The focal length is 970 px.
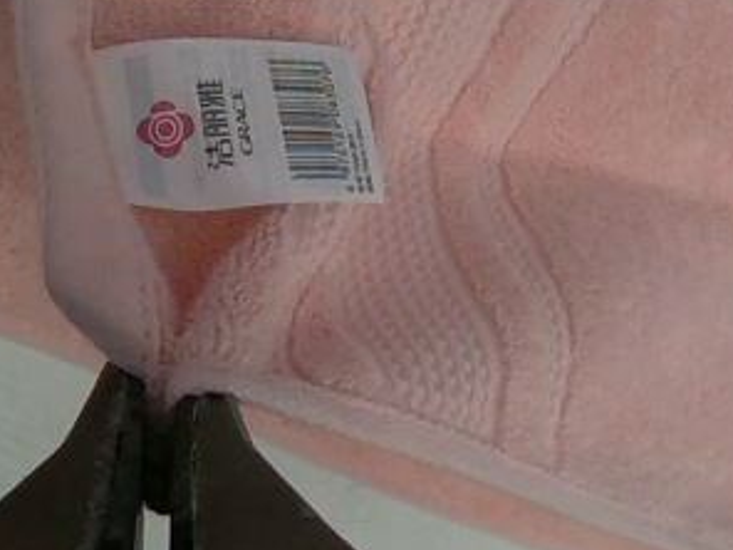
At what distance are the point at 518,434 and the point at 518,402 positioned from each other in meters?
0.01

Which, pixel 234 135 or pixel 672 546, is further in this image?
pixel 672 546

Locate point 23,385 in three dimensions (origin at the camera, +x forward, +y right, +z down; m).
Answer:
(0.239, -0.087, 0.028)

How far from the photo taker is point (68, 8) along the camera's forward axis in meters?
0.18

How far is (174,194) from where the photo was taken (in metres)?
0.17

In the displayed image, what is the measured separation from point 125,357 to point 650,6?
0.18 meters

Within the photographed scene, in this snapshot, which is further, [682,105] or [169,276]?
[682,105]

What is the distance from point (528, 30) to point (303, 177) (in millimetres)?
87

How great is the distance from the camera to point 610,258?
278 mm

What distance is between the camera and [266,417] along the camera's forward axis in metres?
0.27

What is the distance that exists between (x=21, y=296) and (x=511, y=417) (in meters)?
0.13

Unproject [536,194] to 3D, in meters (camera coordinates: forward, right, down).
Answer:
(0.261, 0.044, -0.021)

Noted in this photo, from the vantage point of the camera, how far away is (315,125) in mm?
193

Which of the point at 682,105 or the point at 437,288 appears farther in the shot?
the point at 682,105

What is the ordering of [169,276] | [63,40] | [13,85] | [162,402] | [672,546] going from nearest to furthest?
[162,402] < [169,276] < [63,40] < [13,85] < [672,546]

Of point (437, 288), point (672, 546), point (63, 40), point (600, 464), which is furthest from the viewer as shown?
point (672, 546)

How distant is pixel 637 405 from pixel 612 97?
0.306 ft

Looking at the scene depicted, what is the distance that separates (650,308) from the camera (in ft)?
0.95

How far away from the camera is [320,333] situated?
21.8 cm

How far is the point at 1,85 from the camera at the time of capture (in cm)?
20.4

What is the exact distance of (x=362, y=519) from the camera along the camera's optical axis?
305 mm

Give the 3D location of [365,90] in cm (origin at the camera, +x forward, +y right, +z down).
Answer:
(22.3, -0.1, -4.3)

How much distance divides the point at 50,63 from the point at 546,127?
13.4 cm
